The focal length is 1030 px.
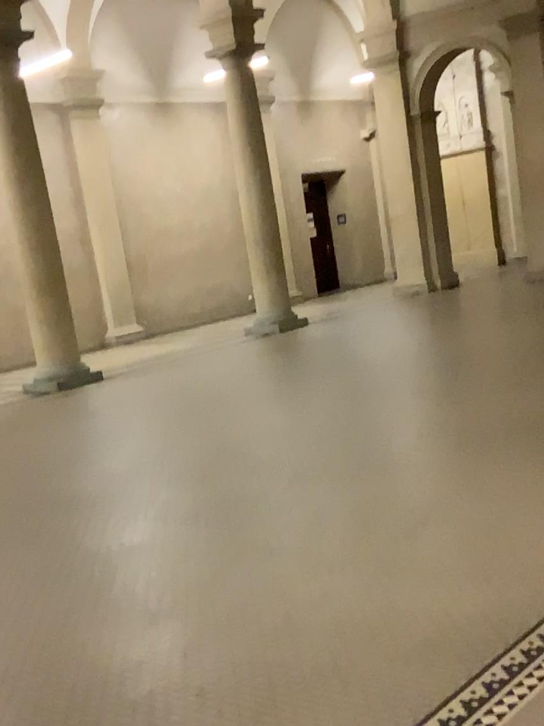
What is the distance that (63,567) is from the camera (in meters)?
4.94

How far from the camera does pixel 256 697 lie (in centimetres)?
322

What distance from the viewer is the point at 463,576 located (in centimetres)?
403

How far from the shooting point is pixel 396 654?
3.39 metres

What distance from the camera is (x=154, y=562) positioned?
4.79 m

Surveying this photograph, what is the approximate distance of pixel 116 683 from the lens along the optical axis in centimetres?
351

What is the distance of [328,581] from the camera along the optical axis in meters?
4.19
